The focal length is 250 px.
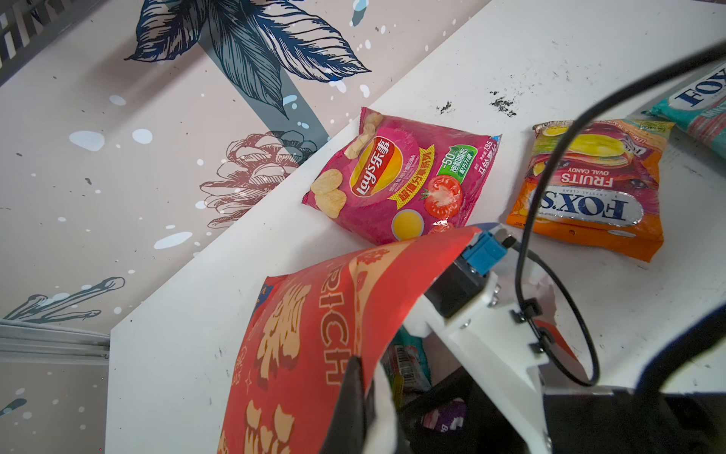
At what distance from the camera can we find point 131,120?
37.2cm

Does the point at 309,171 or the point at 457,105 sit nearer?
the point at 457,105

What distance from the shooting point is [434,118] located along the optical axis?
18.06 inches

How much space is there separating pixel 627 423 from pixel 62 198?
0.63m

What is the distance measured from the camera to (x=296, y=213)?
1.577 ft

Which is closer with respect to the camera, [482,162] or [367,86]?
[482,162]

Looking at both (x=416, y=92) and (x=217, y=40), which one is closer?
(x=217, y=40)

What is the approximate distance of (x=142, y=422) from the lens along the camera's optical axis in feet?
1.32

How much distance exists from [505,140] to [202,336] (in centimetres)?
57.3

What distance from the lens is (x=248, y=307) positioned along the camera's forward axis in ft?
1.40

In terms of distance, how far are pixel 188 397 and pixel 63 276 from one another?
0.30 meters

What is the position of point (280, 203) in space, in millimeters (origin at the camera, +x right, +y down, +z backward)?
(-161, -33, -508)

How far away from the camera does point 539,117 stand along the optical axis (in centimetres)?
38.4

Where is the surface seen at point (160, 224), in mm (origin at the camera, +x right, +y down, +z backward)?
(-376, 6, -477)

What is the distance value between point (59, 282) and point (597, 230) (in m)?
0.80

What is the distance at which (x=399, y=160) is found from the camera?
37.1cm

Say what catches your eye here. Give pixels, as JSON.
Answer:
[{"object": "red paper bag", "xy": [306, 335]}]

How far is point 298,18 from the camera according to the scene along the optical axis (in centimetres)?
40.9
